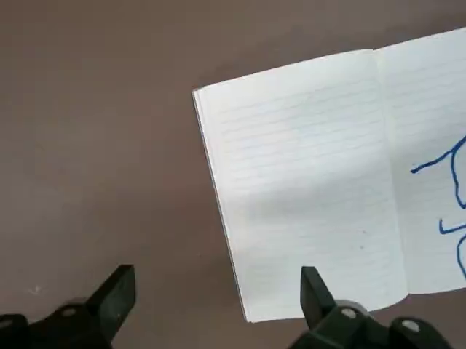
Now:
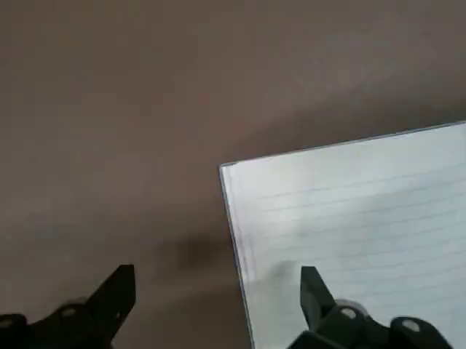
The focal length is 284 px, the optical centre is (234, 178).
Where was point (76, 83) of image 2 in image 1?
[78, 31]
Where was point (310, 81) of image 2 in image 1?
[258, 21]
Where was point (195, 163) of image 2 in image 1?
[174, 90]
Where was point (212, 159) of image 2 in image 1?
[187, 86]
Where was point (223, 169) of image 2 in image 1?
[195, 94]
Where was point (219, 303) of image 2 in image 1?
[197, 197]
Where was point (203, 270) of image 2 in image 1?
[184, 172]
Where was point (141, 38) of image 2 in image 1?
out of view
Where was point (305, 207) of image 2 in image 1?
[256, 119]
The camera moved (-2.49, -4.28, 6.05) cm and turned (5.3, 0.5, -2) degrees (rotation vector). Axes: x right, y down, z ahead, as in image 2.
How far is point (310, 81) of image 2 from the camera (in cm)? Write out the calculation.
Same point in image 1: (258, 21)
Lens distortion: small
With the camera's turn undone = (258, 21) rotated by (-5.3, -0.5, 2) degrees = (259, 55)
Parallax in x = 259 − 310 = -51 px
Pixels from centre = 259 − 234 = 25 px
Depth = (focal length × move right − pixels from centre × move ahead) / parallax = (284 × (-2.49) − 25 × 6.05) / (-51) = (-707.16 − 151.25) / (-51) = -858.41 / (-51) = 16.8 cm
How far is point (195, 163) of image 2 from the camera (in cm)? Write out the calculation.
Same point in image 1: (174, 90)
Lens distortion: small
With the camera's turn undone = (174, 90) rotated by (-5.3, -0.5, 2) degrees = (175, 116)
Parallax in y = 116 − 163 = -47 px
Pixels from centre = 116 − 178 = -62 px
Depth = (focal length × move down − pixels from centre × move ahead) / parallax = (284 × (-4.28) − (-62) × 6.05) / (-47) = (-1215.52 − (-375.1)) / (-47) = -840.42 / (-47) = 17.9 cm
